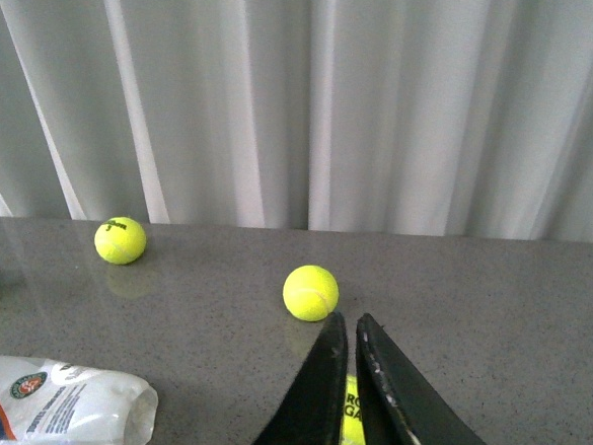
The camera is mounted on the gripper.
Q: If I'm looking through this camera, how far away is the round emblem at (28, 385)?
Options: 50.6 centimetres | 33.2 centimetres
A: 33.2 centimetres
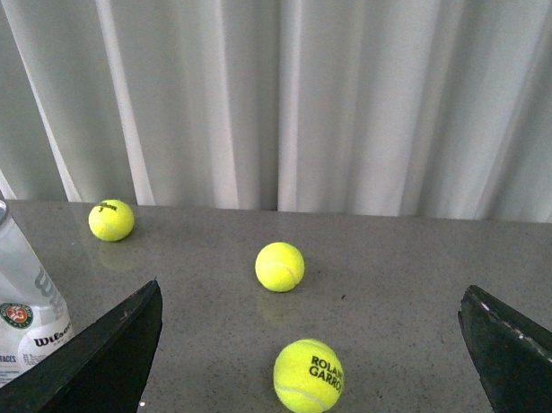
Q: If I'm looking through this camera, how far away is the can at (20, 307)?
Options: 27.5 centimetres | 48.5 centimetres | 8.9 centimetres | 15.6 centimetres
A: 27.5 centimetres
